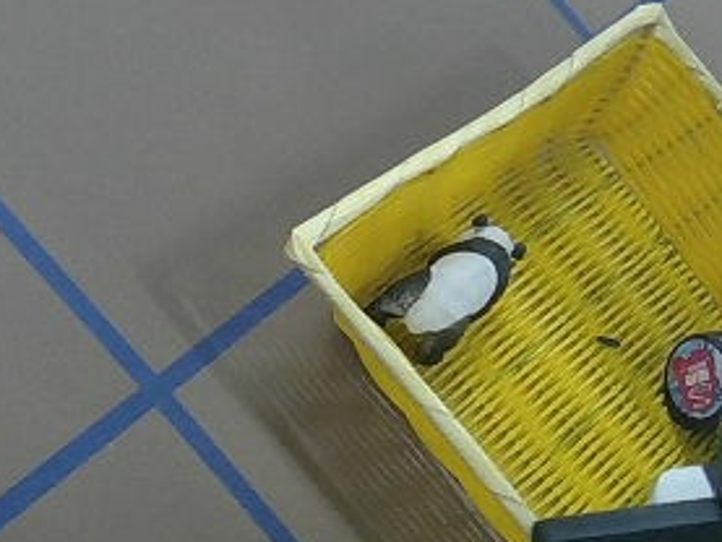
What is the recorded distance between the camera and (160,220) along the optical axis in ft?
1.78

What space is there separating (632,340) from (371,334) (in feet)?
0.66

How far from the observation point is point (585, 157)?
2.242ft

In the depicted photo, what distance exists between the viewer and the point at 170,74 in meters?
0.58

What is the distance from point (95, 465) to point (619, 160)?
0.36m

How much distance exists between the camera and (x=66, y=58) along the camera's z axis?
0.56m

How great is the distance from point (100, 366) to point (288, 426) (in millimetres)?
87

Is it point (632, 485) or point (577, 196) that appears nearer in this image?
point (632, 485)

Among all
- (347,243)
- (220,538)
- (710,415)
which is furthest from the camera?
(710,415)

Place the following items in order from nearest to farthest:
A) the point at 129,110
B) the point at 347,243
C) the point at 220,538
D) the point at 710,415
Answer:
the point at 220,538
the point at 347,243
the point at 129,110
the point at 710,415

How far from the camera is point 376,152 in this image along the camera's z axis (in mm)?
628

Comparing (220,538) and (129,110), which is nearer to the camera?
(220,538)

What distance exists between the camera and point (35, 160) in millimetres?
523

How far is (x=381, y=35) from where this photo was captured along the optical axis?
67.0 cm

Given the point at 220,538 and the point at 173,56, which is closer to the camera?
the point at 220,538

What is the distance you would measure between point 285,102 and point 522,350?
0.17 metres

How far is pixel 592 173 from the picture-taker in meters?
0.68

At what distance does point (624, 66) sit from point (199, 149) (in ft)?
0.79

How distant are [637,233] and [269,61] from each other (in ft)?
0.71

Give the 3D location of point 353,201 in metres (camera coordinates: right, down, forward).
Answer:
(-0.004, -0.029, 0.518)

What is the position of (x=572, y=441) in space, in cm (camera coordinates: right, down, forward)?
(10.3, 8.4, 59.2)

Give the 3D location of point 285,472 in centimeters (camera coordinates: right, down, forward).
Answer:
(-3.2, 8.7, 51.3)

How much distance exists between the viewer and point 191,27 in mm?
603
